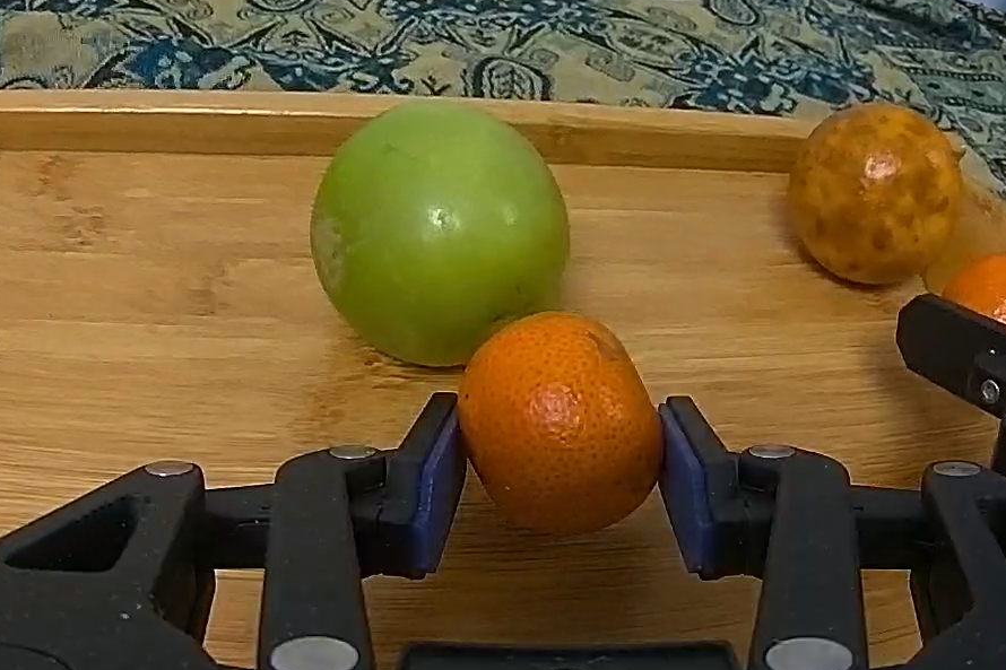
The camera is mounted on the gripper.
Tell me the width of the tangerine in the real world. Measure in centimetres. About 3 cm.
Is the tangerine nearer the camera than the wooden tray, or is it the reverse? The tangerine.
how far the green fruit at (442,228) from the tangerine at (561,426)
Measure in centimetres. About 6 cm.
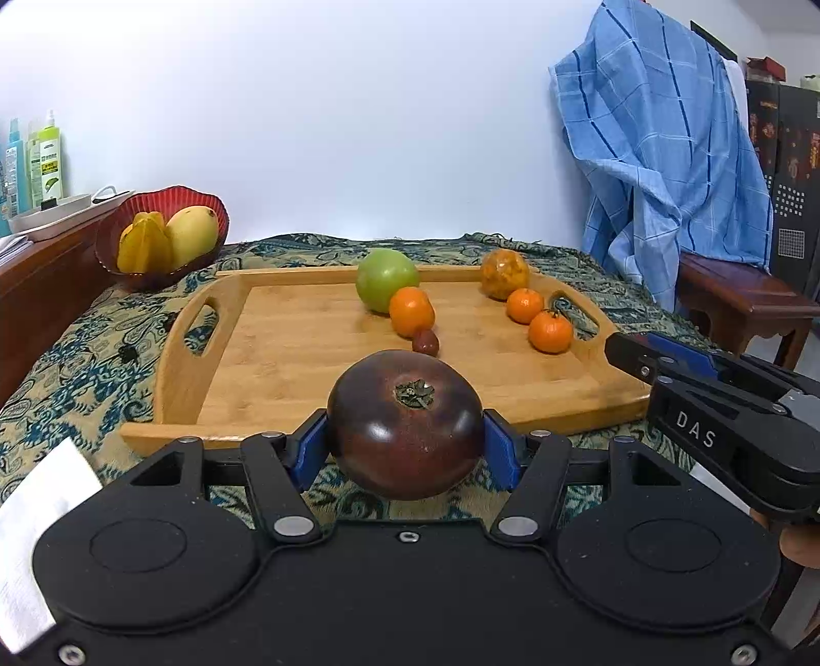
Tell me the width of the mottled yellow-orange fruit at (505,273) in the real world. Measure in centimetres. About 5 cm.
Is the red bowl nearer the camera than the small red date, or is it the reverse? The small red date.
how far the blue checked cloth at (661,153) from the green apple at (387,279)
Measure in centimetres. About 70 cm.
